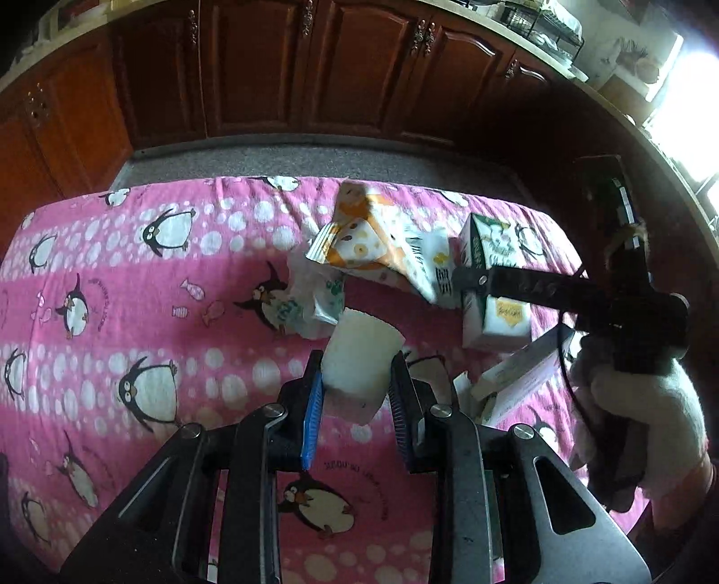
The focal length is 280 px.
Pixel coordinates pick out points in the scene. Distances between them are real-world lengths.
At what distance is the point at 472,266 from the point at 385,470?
16.6 cm

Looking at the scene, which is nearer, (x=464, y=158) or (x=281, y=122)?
(x=281, y=122)

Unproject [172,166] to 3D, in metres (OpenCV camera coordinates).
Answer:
(-0.769, -0.538, 0.885)

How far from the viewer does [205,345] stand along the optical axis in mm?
166

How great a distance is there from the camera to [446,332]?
0.208 m

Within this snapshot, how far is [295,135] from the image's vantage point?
3.350 feet

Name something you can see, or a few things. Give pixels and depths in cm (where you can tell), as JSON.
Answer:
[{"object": "pink penguin cloth", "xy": [135, 279], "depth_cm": 17.2}, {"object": "white paper cup", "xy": [360, 360], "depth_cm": 11.2}, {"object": "carton", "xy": [508, 330], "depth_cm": 17.5}, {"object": "crumpled clear wrapper", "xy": [310, 297]}, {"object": "flat white box", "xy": [521, 378], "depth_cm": 14.9}, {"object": "grey floor", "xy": [315, 157], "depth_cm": 106.2}]

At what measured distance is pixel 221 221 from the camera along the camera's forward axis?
0.695 ft

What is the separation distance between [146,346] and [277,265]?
0.387 feet

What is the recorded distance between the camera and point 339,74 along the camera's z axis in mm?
794

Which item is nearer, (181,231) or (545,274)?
(545,274)

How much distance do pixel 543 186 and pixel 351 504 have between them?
1.566 m

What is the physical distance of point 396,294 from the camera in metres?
0.213

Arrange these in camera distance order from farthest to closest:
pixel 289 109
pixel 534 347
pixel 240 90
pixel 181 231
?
pixel 289 109, pixel 240 90, pixel 181 231, pixel 534 347

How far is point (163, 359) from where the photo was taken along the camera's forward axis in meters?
0.154

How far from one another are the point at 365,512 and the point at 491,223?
251 mm

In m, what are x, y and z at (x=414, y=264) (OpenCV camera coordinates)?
(0.040, -0.021, 0.185)

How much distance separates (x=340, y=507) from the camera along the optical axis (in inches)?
5.35
